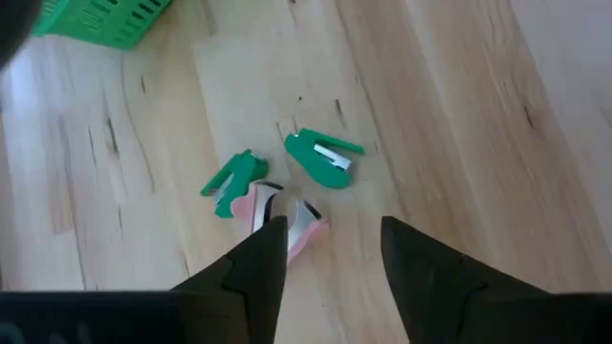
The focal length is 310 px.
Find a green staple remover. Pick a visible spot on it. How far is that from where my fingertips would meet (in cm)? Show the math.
Where the fingertips would meet: at (336, 229), depth: about 11.0 cm
Green staple remover: at (245, 168), depth: about 16.9 cm
Forward = object depth - fingertip depth = 16.9 - 11.0 = 5.9 cm
Right of the fingertips: about -4.4 cm
Down from the fingertips: about -2.2 cm
Total distance = sqrt(forward^2 + right^2 + down^2) = sqrt(5.9^2 + (-4.4)^2 + (-2.2)^2) = 7.7 cm
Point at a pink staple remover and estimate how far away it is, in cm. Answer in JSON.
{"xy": [251, 205], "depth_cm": 16.0}
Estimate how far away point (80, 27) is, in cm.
18.0
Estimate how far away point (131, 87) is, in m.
0.22
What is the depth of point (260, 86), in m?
0.19
